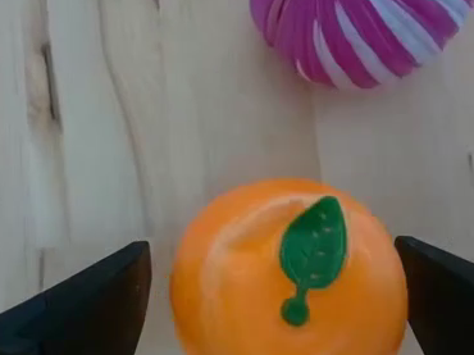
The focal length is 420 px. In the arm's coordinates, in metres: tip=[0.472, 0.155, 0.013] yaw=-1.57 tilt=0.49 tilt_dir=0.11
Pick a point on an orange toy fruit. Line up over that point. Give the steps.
Orange toy fruit: pixel (288, 290)
Going straight down, the gripper lands at: (270, 257)
Gap right in the image: about 0.002 m
Gap up in the image: about -0.006 m
Image right, in the arm's axes = (cos(yaw), sin(yaw)) = (cos(-1.57), sin(-1.57)) = (0.001, -1.000)
Image up, in the arm's axes = (-sin(yaw), cos(yaw)) = (1.000, 0.001)
Move = gap right * image right + gap up * image up = 0.002 * (0.001, -1.000) + (-0.006) * (1.000, 0.001) = (-0.006, -0.002) m
New position = tip + move = (0.472, 0.155) + (-0.006, -0.002) = (0.466, 0.153) m
Distance to move = sqrt((-0.006)^2 + (-0.002)^2) = 0.006 m
Lined up to begin with (within 0.02 m)? 0.006 < 0.02, so yes
